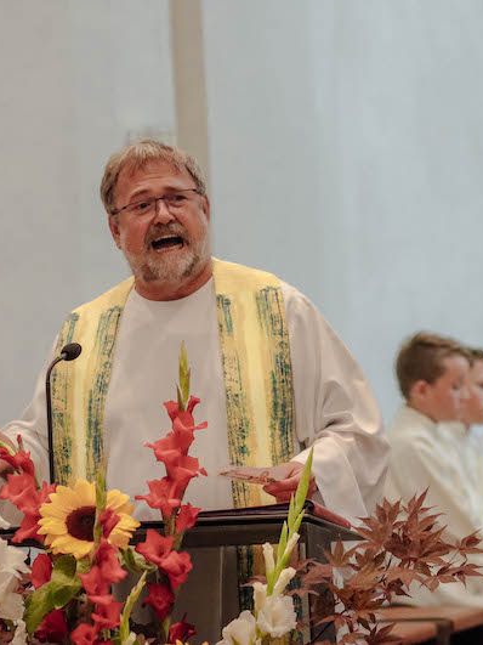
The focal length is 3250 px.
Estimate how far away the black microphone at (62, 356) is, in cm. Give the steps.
Edges: (78, 342), (49, 482)
Physical size across the line of sight ~ 29.9 cm
Size in the image = sqrt((78 - 49)**2 + (482 - 342)**2) = 143 px
Depth = focal length * physical size / size in the image = 3250 * 29.9 / 143 = 679.5 cm
